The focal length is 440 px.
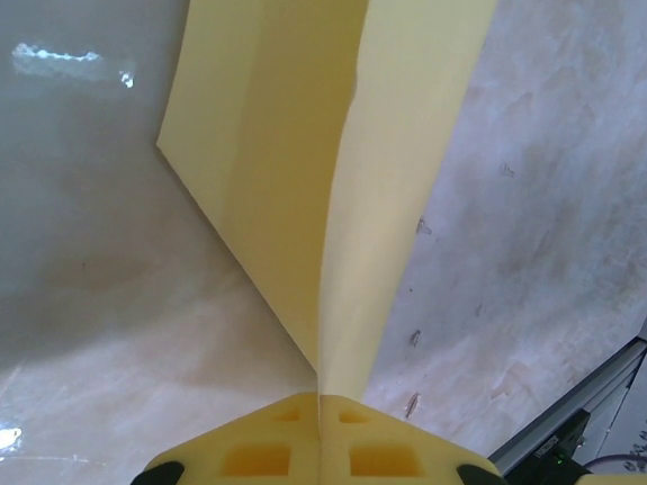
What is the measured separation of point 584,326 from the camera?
0.360 metres

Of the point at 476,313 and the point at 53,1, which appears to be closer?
the point at 53,1

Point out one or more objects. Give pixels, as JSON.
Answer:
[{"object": "sheet", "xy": [302, 150]}]

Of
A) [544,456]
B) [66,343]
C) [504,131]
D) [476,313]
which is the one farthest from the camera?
[544,456]

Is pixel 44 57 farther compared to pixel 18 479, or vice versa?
pixel 18 479

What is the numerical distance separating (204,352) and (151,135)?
58 mm

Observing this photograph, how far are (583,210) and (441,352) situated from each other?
131 millimetres

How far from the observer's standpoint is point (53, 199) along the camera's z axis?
8.1cm

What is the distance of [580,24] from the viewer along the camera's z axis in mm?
181

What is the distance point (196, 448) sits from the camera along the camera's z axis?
0.067 m

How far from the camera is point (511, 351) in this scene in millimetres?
269

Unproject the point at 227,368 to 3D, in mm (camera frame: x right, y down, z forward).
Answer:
(-27, 36, 124)

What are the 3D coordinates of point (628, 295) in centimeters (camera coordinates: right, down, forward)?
(29.3, 5.1, 42.5)

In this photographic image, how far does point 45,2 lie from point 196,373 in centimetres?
8.8

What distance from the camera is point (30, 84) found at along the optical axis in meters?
0.073

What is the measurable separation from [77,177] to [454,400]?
8.55 inches

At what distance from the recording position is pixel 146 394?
0.109 m

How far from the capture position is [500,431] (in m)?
0.317
